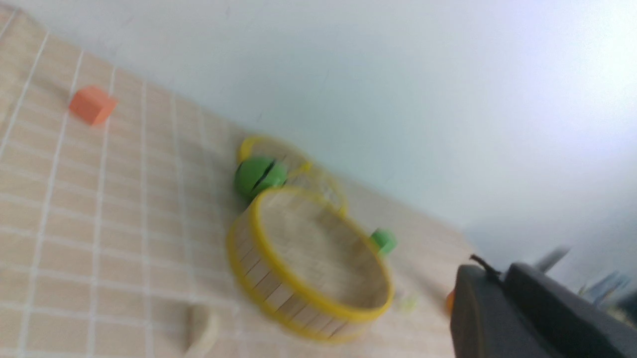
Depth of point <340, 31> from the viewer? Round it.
Approximately 71cm.
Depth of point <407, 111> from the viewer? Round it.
Approximately 83cm.
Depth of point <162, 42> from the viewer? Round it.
Approximately 66cm.
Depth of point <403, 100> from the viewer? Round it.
Approximately 81cm.
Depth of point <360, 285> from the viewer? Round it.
Approximately 57cm.
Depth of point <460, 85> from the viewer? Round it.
Approximately 82cm.
